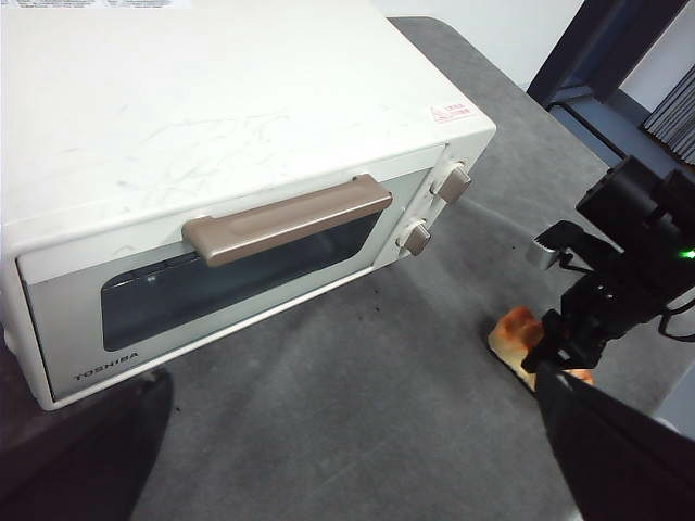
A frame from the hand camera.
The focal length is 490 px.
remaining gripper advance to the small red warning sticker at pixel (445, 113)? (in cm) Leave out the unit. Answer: 30.5
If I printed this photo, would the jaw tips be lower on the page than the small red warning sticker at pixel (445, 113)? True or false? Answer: True.
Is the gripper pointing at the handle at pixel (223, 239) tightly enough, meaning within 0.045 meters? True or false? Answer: False.
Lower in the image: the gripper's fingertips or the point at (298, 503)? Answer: The point at (298, 503).
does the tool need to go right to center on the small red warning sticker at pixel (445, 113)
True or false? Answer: True.
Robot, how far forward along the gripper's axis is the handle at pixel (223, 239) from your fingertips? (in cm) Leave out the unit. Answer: 14.1
